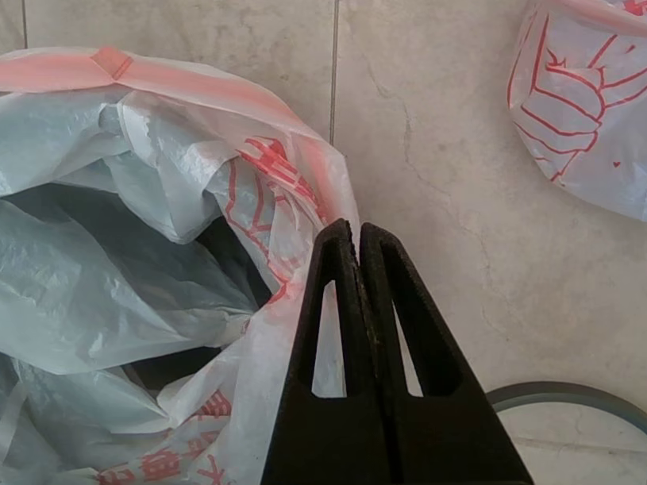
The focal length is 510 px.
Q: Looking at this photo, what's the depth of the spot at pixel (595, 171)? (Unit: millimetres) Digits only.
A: 326
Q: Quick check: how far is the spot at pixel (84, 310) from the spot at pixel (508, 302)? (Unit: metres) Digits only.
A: 0.341
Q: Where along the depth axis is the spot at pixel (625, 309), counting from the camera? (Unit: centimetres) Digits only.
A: 42.7
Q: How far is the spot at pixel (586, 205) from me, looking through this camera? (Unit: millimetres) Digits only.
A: 417
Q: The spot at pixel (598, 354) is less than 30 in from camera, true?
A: yes
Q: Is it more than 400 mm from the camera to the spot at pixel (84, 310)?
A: no
